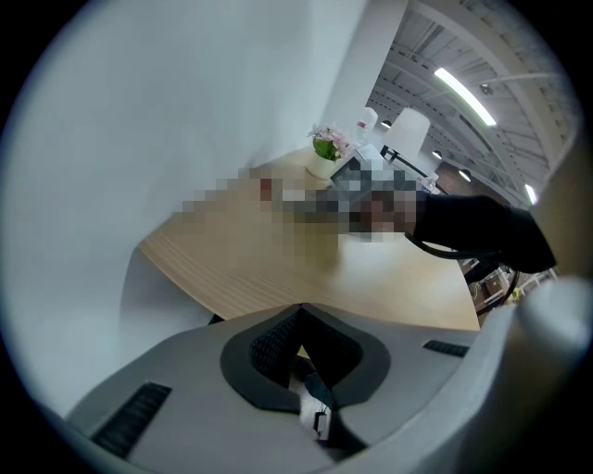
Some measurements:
Question: If I'm looking through this camera, how far away is the surface at <233, 262>? (in cm)
Answer: 20

Question: If I'm looking through this camera, how far away is the surface at <360, 134>? (in cm)
Answer: 145

Question: If I'm looking through this camera, how far away is the surface at <253, 274>? (in cm)
Answer: 20

Question: If I'm looking through this camera, how far away is the surface at <406, 292>? (in cm)
Answer: 25

Question: If I'm looking through this camera, how far away is the surface at <253, 161>? (in cm)
Answer: 41

Question: If I'm looking through this camera, how far away is the surface at <270, 282>? (in cm)
Answer: 20

Question: please estimate depth for the surface at <287, 120>
(in cm)
Answer: 46

Question: Between the surface at <287, 120> and the surface at <253, 274>, what's the distance? (in cm)
Answer: 58

